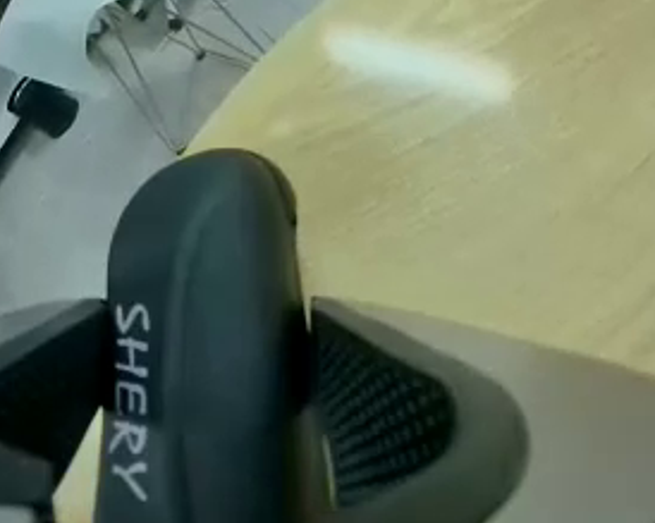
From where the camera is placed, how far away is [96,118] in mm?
1210

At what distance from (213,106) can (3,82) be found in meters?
1.311

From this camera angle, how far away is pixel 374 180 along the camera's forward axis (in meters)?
0.152

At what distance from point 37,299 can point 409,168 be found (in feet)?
4.864

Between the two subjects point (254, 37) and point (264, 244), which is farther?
point (254, 37)

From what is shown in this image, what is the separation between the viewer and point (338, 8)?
16.6 cm

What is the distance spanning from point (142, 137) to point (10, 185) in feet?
2.771

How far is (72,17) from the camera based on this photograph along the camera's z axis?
1.239 feet

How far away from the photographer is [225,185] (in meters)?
0.094

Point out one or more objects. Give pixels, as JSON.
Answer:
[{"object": "round counter", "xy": [637, 142]}]

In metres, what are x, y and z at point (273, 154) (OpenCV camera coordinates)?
(-0.024, -0.049, 0.163)

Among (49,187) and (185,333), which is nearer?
(185,333)

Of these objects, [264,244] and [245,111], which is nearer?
[264,244]

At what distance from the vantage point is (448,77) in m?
0.149

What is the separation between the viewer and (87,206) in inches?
44.89

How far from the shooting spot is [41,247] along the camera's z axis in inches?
45.62

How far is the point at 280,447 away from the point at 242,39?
4.329 feet

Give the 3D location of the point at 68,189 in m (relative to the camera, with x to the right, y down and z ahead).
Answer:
(-1.009, -0.222, 1.176)
